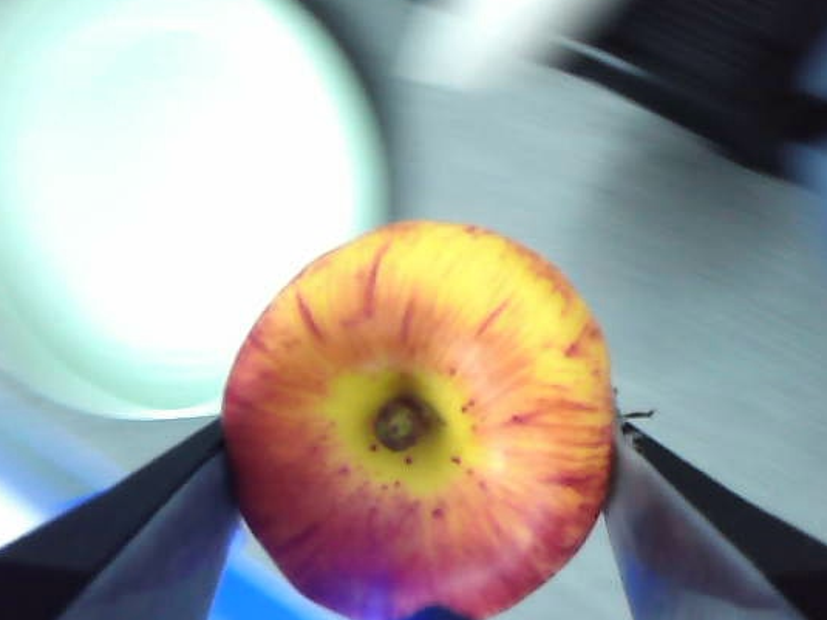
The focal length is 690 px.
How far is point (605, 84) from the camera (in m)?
0.28
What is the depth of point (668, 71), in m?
0.26
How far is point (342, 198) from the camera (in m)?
0.29
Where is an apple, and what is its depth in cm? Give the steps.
Location: (418, 415)
Edge pixels: (226, 435), (612, 409)
Span in the image = sqrt((612 - 226)^2 + (435 - 409)^2) = 387 px
Physical span ≈ 6.3 cm
Distance = focal length * physical span / span in the image = 690 * 6.3 / 387 = 11.2 cm
